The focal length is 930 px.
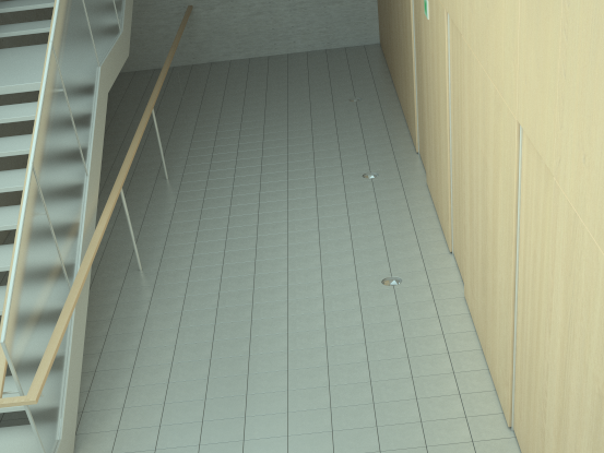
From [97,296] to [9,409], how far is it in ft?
8.45

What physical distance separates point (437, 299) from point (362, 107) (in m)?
6.20

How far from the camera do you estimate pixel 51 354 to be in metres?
6.34

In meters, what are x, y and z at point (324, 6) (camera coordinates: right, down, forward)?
(0.41, -3.37, 17.47)

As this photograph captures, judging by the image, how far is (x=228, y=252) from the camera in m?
9.96

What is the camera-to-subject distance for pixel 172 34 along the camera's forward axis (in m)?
17.6

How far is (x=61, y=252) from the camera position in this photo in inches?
297

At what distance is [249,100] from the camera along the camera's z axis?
49.9ft

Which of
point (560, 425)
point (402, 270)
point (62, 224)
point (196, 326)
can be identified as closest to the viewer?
point (560, 425)

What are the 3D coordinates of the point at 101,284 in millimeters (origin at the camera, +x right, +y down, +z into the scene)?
(-1967, 560, 9581)

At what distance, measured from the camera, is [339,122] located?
44.9 feet

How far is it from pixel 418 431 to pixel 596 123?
10.1 ft

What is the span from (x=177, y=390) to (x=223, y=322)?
115cm

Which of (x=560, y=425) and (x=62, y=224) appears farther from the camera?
(x=62, y=224)

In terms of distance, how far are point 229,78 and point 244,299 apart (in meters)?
8.26

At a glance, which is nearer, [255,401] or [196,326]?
[255,401]

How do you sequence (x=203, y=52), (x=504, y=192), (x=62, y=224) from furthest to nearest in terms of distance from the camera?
(x=203, y=52) → (x=62, y=224) → (x=504, y=192)

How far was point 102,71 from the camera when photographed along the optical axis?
10.1 m

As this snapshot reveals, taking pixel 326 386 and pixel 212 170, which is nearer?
pixel 326 386

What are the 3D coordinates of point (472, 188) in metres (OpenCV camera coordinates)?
(1.30, -0.27, 7.57)

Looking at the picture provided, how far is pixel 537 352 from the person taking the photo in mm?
5436

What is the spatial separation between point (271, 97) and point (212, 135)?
1757 mm

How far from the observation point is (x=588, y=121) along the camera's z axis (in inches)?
163
